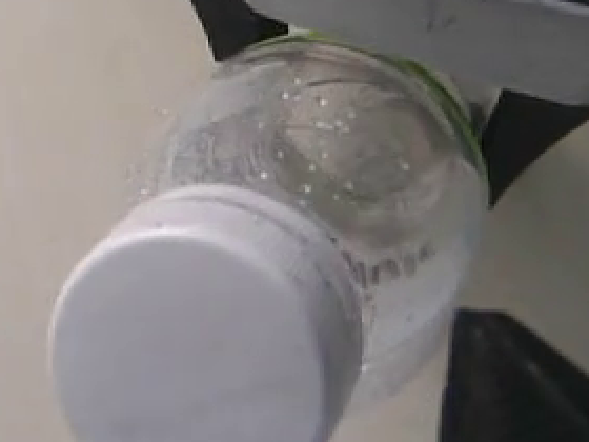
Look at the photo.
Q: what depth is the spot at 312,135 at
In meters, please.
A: 0.168
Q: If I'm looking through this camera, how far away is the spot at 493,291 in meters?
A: 0.348
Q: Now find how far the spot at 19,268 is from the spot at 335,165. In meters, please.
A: 0.303
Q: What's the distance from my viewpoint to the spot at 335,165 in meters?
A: 0.166
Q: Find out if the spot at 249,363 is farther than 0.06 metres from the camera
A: Yes
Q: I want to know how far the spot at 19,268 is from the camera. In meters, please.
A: 0.441
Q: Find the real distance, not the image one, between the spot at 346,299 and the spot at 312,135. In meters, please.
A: 0.043
